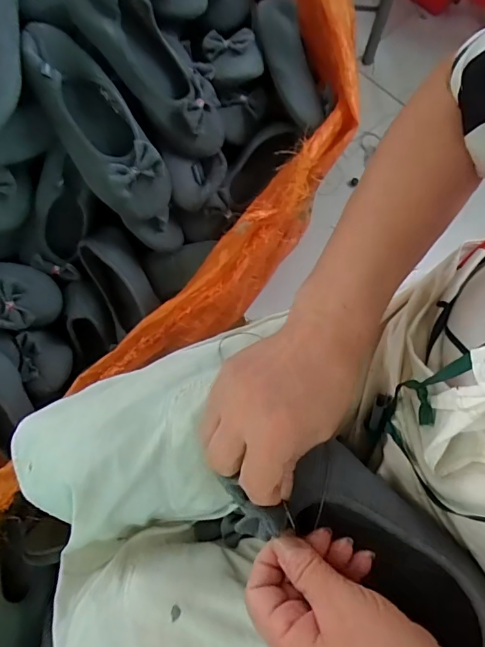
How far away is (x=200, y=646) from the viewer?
1.070ft

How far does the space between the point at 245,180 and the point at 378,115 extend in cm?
46.8

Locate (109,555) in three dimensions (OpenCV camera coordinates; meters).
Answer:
(-0.127, 0.223, 0.431)

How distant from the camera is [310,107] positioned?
636 millimetres

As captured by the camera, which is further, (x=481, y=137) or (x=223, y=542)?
(x=223, y=542)

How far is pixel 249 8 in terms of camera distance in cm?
71.3

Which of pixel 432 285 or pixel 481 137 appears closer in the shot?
pixel 481 137

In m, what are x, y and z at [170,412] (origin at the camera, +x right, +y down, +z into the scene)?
(-0.059, 0.073, 0.368)

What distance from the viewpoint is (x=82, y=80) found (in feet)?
1.824

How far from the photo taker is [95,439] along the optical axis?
360mm

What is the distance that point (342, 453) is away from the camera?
12.83 inches

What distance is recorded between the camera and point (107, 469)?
351mm

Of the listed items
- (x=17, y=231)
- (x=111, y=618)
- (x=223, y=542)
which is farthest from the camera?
(x=17, y=231)

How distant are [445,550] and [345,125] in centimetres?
54.0

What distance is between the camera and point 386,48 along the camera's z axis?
1.076 metres

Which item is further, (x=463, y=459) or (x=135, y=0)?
(x=135, y=0)

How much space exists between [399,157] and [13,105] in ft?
1.561

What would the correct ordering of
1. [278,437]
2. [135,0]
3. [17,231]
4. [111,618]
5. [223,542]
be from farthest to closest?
[17,231], [135,0], [223,542], [111,618], [278,437]

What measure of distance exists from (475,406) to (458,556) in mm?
119

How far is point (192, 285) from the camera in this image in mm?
567

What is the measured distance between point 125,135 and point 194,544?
49.9 centimetres

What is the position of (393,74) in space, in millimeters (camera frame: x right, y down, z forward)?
(363, -596, 1076)

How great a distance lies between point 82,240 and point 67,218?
0.035m
